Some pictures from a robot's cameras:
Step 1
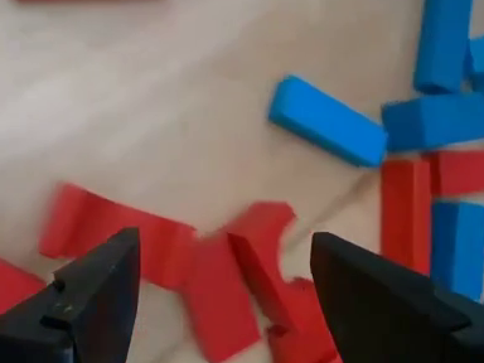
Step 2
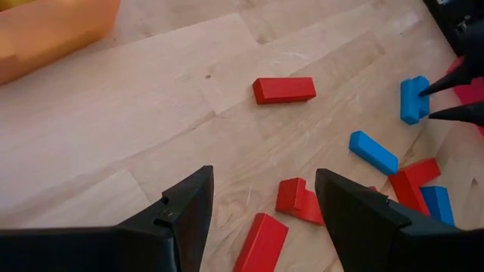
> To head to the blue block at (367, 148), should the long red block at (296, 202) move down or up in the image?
Up
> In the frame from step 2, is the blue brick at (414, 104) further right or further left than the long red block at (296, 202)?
Right
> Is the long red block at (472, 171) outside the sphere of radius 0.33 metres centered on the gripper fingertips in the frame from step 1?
No
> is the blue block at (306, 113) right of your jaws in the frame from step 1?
Yes
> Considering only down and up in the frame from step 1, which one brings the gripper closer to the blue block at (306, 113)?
Up
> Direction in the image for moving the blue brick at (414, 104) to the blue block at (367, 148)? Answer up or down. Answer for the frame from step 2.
Down
